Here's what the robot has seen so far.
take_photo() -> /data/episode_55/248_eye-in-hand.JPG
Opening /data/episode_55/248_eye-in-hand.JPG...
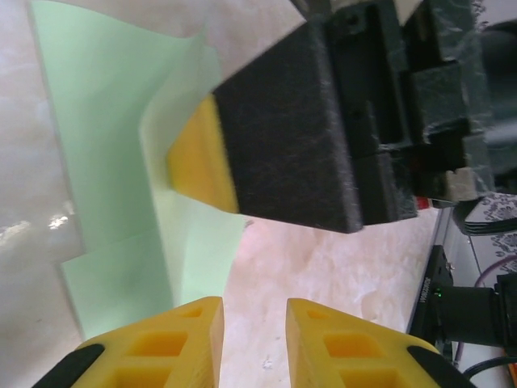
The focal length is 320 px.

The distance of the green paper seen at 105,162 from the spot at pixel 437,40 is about 0.120 m.
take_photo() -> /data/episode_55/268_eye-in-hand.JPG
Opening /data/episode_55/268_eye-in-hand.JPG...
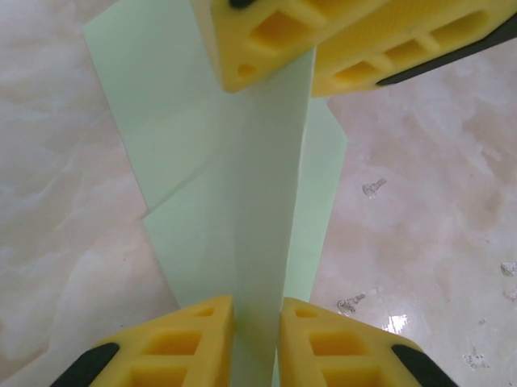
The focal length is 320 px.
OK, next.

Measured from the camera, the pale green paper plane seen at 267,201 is 0.092 m away.
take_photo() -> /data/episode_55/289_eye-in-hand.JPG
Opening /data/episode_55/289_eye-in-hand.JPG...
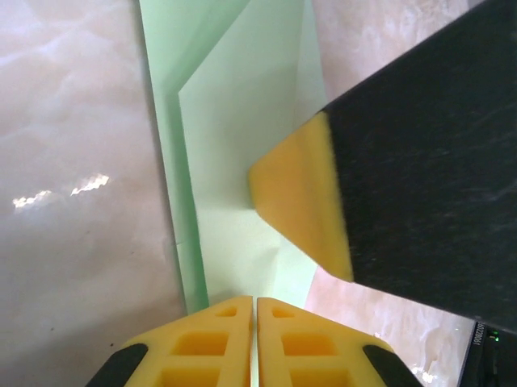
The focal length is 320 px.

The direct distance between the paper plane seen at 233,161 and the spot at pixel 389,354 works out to 0.072 m.
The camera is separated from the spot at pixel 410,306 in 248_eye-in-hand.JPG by 0.350 m.
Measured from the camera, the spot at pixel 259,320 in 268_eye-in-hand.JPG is 0.091 m away.
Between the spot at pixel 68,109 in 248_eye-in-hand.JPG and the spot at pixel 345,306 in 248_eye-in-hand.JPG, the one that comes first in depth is the spot at pixel 68,109 in 248_eye-in-hand.JPG.
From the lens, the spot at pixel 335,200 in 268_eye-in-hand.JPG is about 0.138 m away.
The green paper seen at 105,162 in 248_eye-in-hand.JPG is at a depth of 0.130 m.
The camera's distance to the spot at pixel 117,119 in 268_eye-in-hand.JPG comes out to 0.132 m.
